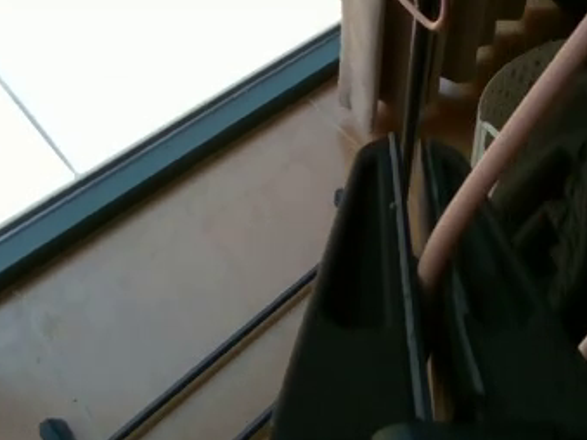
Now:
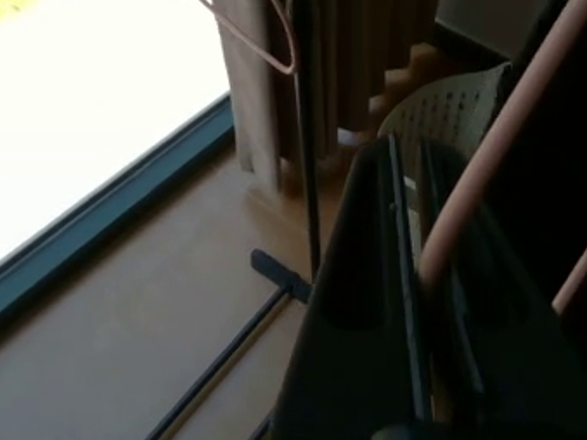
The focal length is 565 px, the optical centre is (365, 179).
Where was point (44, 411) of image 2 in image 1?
[130, 305]
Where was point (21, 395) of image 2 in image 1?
[112, 287]
